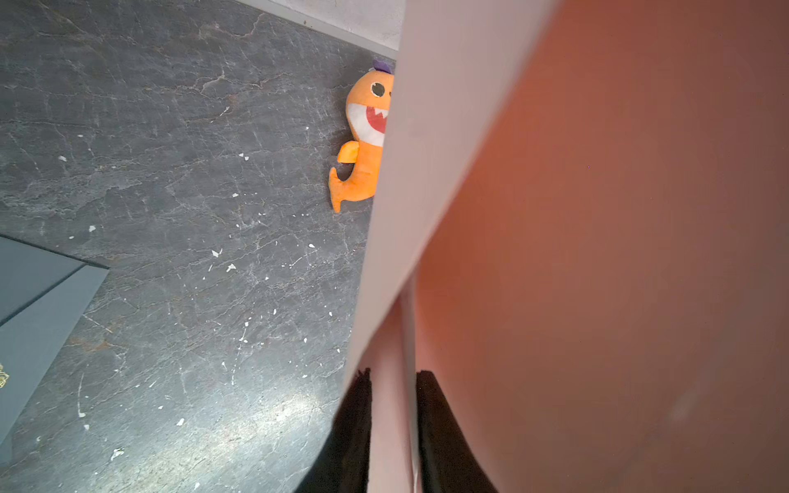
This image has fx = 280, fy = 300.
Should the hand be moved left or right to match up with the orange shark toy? left
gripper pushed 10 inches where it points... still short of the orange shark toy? yes
